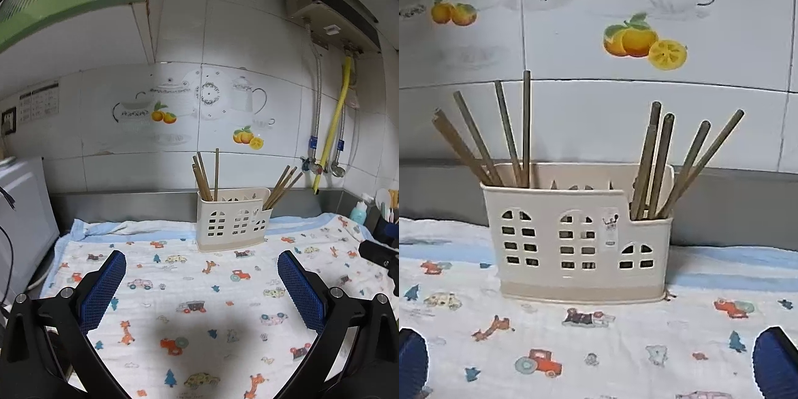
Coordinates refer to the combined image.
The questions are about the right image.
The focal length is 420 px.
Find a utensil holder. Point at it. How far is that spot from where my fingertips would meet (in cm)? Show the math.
Where the fingertips would meet: at (590, 332), depth ≈ 12.9 cm
Utensil holder: at (579, 241), depth ≈ 42.7 cm
Ahead = object depth - fingertip depth = 42.7 - 12.9 = 29.8 cm
Right of the fingertips ≈ -0.9 cm
Down from the fingertips ≈ -1.2 cm
Distance = √(ahead² + right² + down²) = √(29.8² + (-0.9)² + (-1.2)²) = 29.8 cm
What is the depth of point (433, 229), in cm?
56.6
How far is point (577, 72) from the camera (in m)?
0.493
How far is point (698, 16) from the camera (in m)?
0.438
